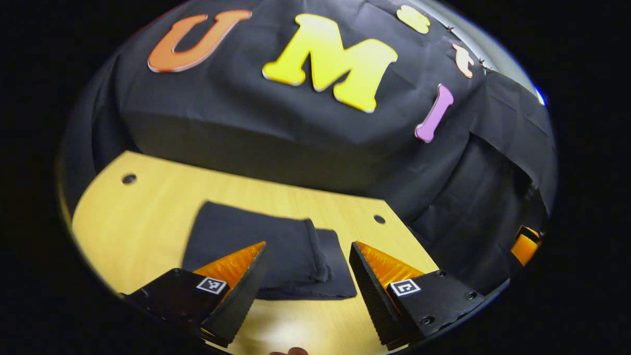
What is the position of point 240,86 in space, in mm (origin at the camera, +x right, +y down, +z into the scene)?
(-183, -253, 325)

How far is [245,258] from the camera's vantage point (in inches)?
3.98

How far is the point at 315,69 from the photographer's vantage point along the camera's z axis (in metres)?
0.338

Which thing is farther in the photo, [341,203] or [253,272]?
[341,203]

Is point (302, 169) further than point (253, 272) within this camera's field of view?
Yes

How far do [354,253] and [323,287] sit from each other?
21.4cm

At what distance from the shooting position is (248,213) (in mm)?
368

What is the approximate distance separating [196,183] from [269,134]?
0.253 metres

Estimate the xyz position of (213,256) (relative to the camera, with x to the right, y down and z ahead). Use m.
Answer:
(-0.183, 0.159, 0.227)

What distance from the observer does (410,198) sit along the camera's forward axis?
0.750m

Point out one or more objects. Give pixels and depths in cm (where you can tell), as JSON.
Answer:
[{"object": "wooden table", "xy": [139, 207]}, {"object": "dark jeans", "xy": [283, 248], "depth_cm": 31.6}, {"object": "black cloth wall", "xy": [296, 133], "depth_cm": 43.1}]

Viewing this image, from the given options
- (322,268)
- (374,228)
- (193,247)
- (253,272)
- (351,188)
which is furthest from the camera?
(351,188)

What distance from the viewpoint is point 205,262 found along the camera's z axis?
0.681ft

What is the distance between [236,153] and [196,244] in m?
0.293

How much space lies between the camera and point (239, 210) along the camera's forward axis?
0.362 m

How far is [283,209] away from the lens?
17.19 inches

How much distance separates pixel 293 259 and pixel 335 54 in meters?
0.556

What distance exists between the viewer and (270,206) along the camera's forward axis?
0.427 meters
